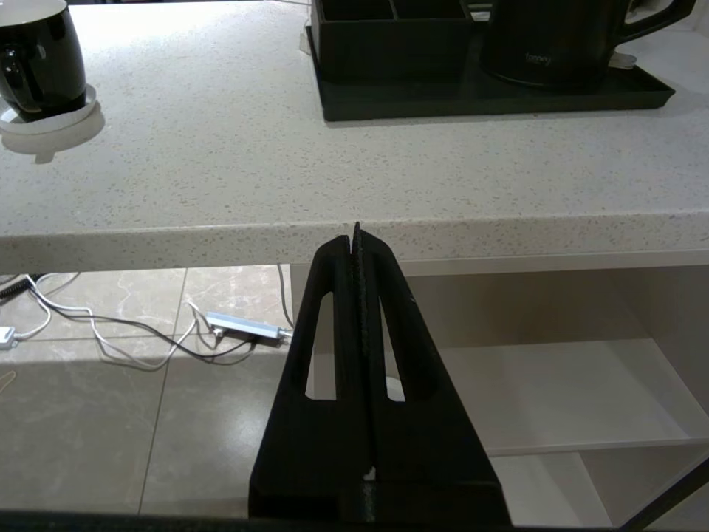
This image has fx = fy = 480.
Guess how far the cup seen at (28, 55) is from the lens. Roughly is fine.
15 in
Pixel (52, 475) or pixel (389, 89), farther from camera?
pixel (52, 475)
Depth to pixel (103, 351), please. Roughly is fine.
51 in
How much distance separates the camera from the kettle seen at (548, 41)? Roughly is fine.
20 in
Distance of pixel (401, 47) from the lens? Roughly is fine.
20 in
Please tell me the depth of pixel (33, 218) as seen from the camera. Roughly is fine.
13 in
